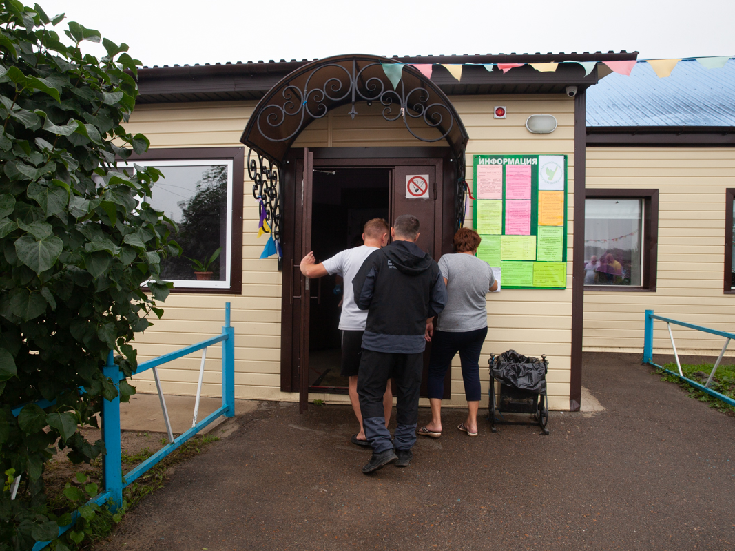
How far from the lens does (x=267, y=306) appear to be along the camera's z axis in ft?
15.4

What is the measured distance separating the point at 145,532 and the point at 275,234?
2.71m

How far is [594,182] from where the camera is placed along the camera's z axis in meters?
7.40

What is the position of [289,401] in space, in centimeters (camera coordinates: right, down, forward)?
(-80, 130, 466)

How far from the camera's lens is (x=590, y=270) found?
7.74 meters

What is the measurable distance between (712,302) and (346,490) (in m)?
7.07

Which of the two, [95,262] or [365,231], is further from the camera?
[365,231]

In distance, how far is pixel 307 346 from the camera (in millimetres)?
3707

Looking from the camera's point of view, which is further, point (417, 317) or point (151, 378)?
point (151, 378)

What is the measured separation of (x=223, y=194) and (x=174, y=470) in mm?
2784

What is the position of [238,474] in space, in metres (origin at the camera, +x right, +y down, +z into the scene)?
(-0.89, 1.38, 3.12)

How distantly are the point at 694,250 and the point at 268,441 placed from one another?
281 inches

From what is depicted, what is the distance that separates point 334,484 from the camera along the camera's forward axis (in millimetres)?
3013

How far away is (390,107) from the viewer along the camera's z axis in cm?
456

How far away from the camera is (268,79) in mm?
4433

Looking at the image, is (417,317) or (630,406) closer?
(417,317)

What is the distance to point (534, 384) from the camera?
385cm

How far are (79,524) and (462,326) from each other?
2.77 meters

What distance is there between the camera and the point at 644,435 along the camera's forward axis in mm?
3988

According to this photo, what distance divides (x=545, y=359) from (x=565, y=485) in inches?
53.1

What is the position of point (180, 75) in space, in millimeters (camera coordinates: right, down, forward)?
(-1864, -1996, 4497)

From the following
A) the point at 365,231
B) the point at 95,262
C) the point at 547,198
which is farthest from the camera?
the point at 547,198

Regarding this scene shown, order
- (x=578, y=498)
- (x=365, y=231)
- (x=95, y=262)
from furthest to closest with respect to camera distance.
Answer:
(x=365, y=231)
(x=578, y=498)
(x=95, y=262)
